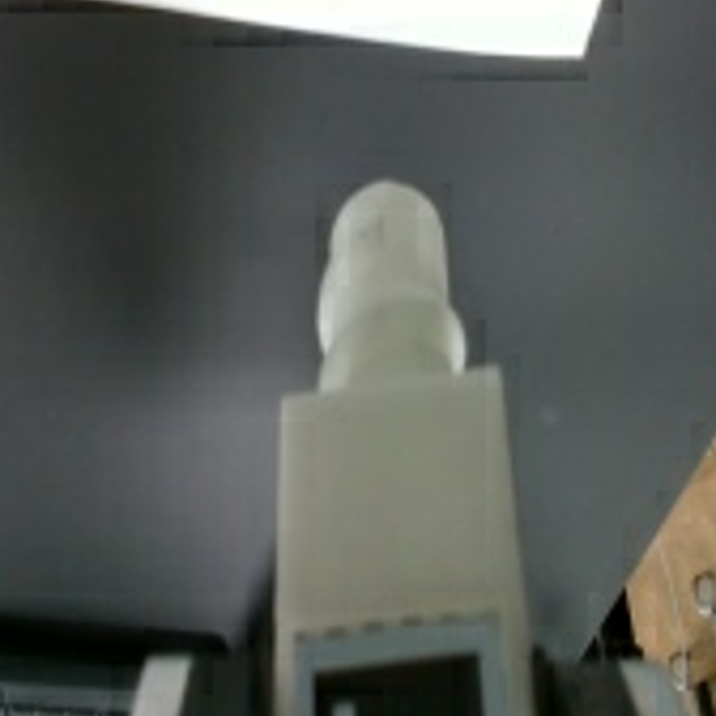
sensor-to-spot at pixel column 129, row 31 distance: 22 centimetres
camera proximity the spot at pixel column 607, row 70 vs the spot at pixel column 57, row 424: the spot at pixel column 607, row 70
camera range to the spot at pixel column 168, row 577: 41 centimetres
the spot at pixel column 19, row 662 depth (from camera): 43 centimetres
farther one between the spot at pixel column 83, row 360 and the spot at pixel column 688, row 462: the spot at pixel column 688, row 462
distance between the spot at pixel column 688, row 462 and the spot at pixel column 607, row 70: 18 centimetres
